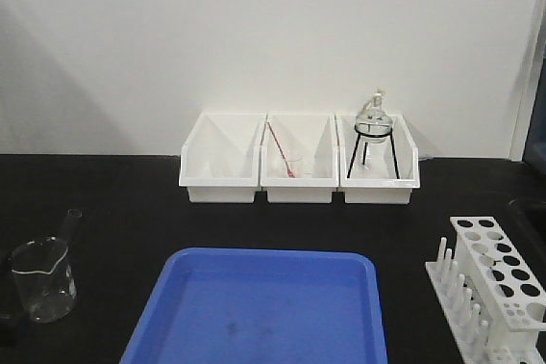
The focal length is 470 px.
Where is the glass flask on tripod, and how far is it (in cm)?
(374, 124), 100.5 cm
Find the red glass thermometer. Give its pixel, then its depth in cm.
(288, 169), 104.1 cm
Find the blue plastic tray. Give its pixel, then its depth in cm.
(208, 299), 72.6 cm
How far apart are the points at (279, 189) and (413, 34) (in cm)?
44.5
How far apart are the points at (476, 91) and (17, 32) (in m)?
1.03
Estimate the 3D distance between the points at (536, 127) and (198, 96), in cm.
77.7
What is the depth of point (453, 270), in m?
0.71
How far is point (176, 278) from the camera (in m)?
0.74
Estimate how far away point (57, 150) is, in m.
1.16
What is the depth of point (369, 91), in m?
1.08
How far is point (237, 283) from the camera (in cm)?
75.6
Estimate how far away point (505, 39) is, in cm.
103.3
